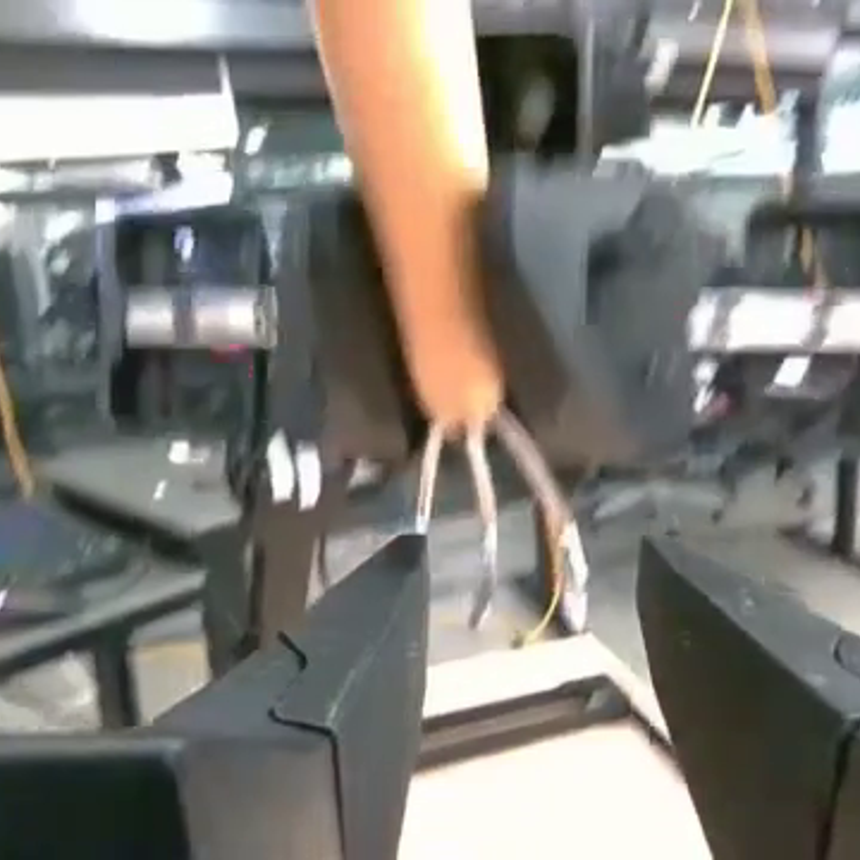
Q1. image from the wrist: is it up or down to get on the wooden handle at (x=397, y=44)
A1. Up

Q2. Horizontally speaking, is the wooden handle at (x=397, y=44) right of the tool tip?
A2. No

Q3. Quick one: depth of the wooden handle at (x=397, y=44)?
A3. Roughly 8.4 centimetres

